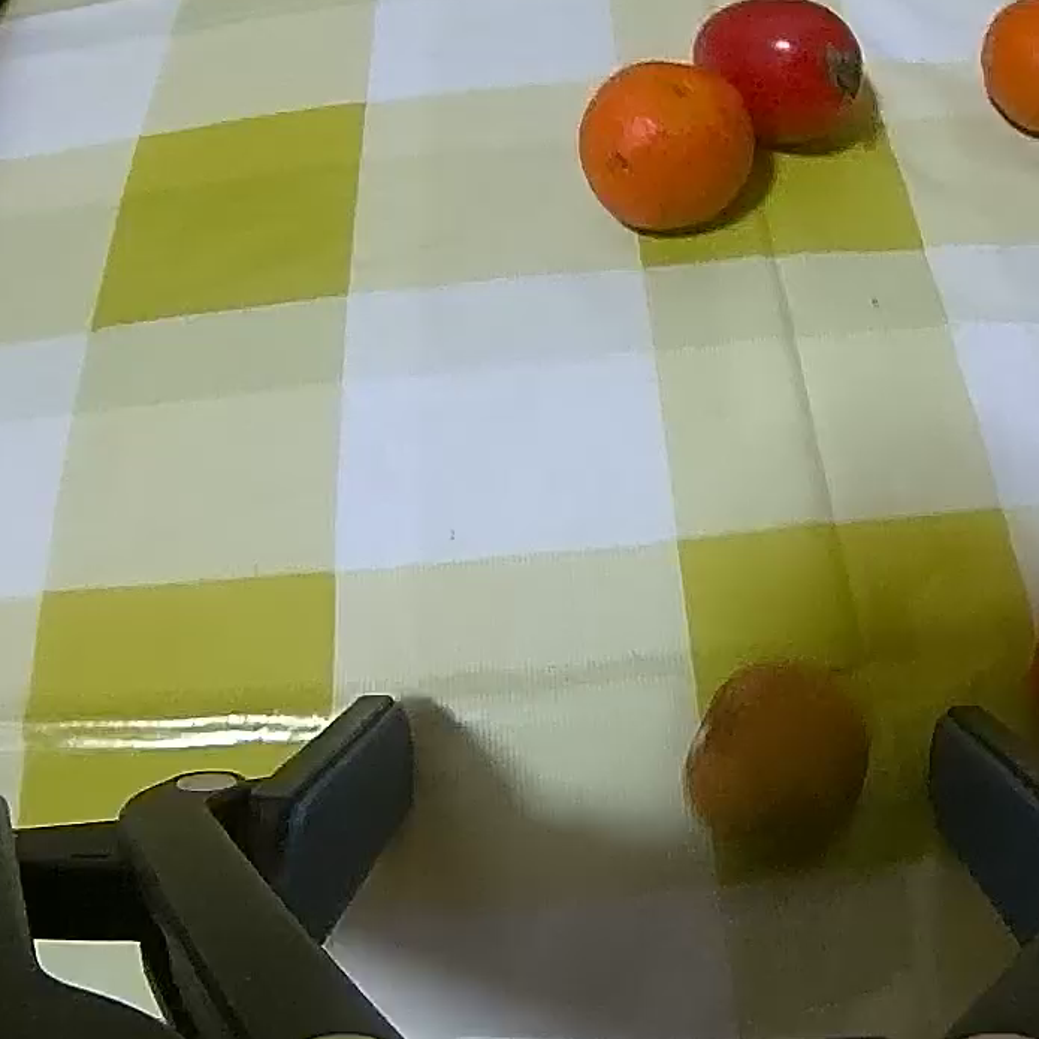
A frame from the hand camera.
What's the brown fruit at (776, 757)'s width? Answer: It measures about 24 millimetres.
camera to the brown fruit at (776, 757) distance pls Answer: Its depth is about 147 millimetres.
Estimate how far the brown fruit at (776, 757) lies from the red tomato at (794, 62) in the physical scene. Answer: Around 128 millimetres.
